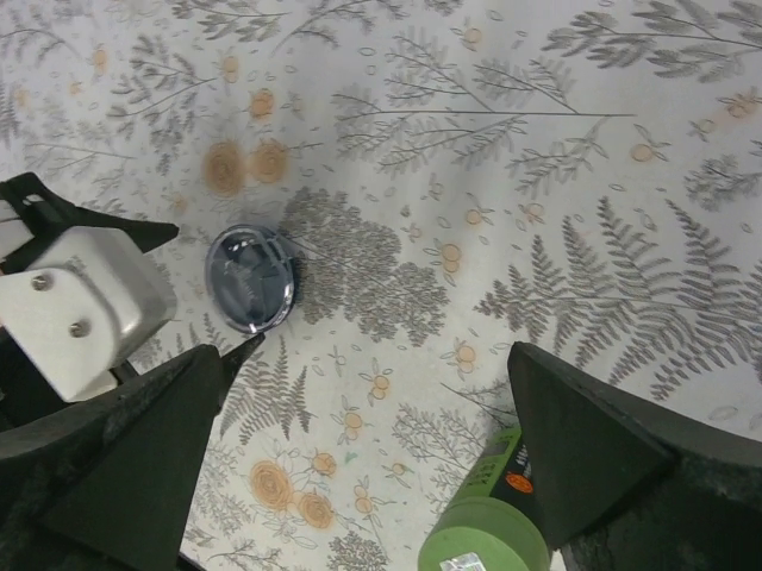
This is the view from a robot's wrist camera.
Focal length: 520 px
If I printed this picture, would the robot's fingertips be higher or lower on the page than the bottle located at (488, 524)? Higher
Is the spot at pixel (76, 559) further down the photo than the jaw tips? Yes
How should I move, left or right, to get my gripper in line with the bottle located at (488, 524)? Right
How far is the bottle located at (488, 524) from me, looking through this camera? 20.1 cm
